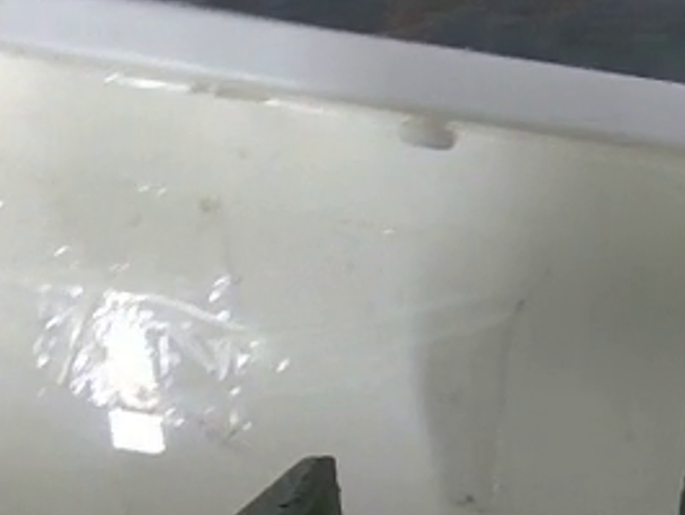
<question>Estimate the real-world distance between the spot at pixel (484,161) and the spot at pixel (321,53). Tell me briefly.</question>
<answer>My estimate is 3 cm.</answer>
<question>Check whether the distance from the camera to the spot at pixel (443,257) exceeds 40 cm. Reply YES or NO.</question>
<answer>NO</answer>
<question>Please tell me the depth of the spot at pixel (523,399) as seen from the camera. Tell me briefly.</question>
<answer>It's roughly 18 cm from the lens.</answer>
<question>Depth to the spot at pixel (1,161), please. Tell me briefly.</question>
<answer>I'd estimate 19 cm.</answer>
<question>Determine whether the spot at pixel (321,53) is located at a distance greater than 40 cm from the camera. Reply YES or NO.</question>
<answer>NO</answer>
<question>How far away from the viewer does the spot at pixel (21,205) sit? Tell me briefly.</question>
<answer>Depth: 19 cm.</answer>
